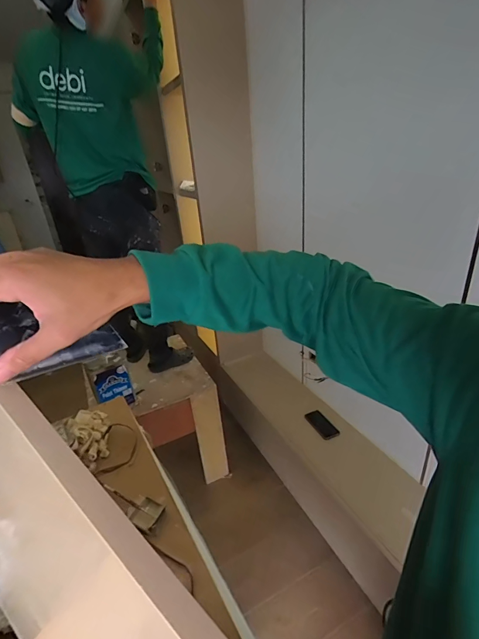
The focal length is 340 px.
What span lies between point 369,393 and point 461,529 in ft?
0.52

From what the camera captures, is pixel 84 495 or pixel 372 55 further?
pixel 84 495

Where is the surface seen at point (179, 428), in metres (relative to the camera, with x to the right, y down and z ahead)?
(-0.288, 0.524, 1.610)

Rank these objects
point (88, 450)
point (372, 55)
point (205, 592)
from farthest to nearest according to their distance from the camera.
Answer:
1. point (88, 450)
2. point (205, 592)
3. point (372, 55)

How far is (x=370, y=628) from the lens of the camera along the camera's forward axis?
1.14 metres

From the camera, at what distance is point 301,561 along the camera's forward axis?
1.49m

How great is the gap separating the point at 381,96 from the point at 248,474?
1.88 m

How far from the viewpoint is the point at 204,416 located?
161.8 cm

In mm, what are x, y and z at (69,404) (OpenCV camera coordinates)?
(-758, 380, 1491)

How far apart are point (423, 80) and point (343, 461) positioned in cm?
140.7

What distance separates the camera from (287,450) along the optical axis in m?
1.45

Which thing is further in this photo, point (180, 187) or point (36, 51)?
point (180, 187)

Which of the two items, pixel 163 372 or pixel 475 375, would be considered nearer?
pixel 475 375

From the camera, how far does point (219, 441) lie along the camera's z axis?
1.70 metres

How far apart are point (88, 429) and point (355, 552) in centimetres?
109.4

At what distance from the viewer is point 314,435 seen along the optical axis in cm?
145.5

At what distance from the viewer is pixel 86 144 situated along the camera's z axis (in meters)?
1.25

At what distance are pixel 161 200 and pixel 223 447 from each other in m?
1.62

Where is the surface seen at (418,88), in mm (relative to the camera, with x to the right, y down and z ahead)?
(121, -155, 232)

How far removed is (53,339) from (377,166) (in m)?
0.36

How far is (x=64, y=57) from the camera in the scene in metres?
1.14

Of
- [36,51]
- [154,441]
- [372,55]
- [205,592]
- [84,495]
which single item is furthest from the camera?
[154,441]

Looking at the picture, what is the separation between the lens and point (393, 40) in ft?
0.57
